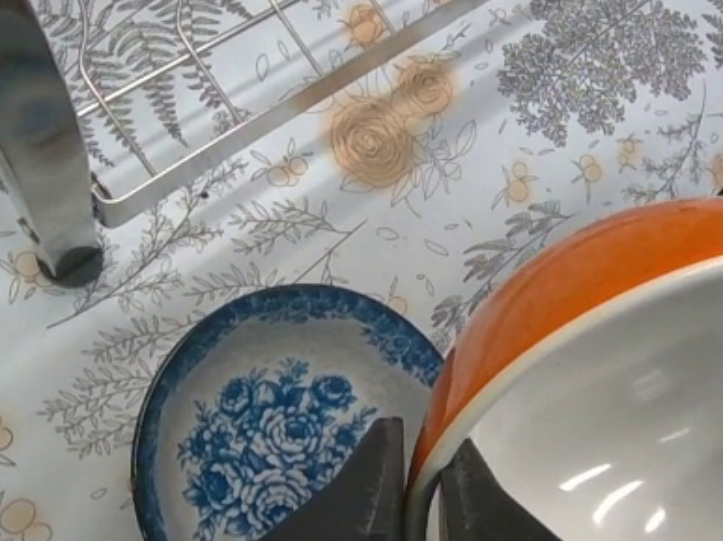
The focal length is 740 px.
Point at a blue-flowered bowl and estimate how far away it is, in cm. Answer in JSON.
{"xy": [269, 390], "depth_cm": 27.8}
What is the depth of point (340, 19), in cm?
33.6
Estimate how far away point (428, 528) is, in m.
0.127
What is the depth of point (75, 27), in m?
0.291
